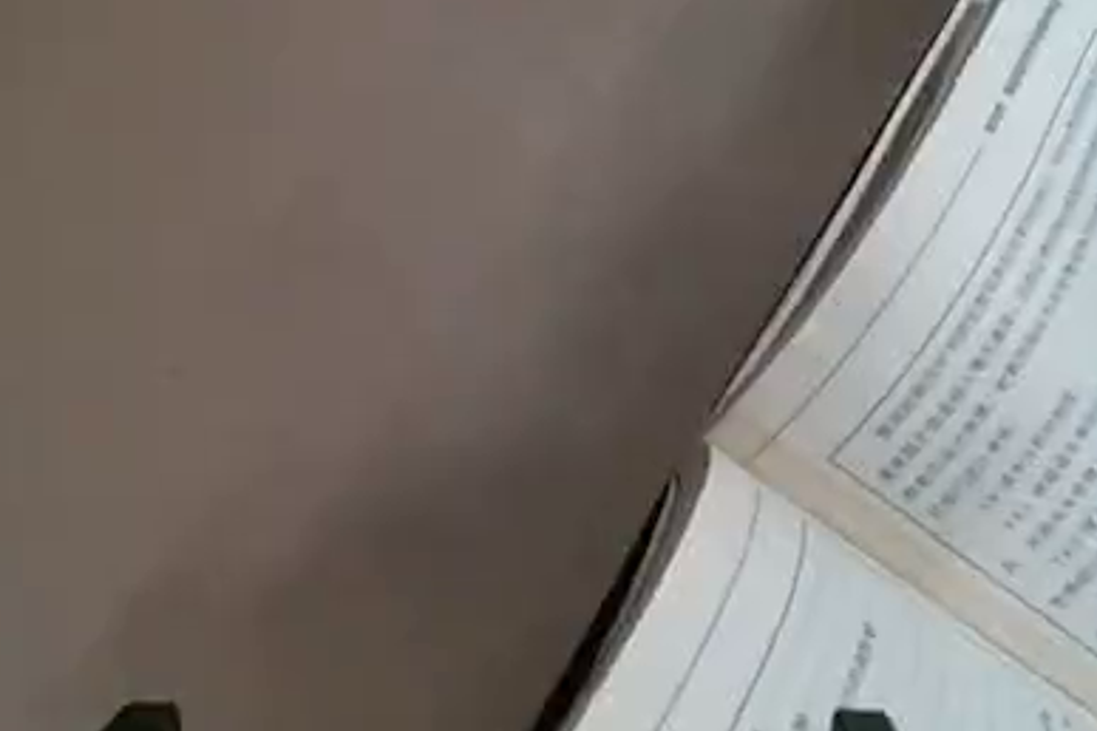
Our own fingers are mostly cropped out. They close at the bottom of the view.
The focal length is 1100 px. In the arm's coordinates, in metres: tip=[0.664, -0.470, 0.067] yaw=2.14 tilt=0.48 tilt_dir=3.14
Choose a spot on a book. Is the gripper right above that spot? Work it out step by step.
Book: pixel (1081, 466)
Going straight down, the gripper lands at: (447, 711)
Error right in the image ≈ 0.129 m
Error up in the image ≈ 0.049 m
Image right, in the arm's axes = (cos(yaw), sin(yaw)) = (cos(2.14), sin(2.14)) = (-0.539, 0.842)
Image up, in the arm's axes = (-sin(yaw), cos(yaw)) = (-0.842, -0.539)
Move = error right × image right + error up × image up = 0.129 × (-0.539, 0.842) + 0.049 × (-0.842, -0.539) = (-0.111, 0.082) m
New position = tip + move = (0.664, -0.470) + (-0.111, 0.082) = (0.553, -0.388) m
Length of the move = √((-0.111)² + 0.082²) = 0.138 m
Lined up (within 0.02 m)? 0.138 ≥ 0.02, so no
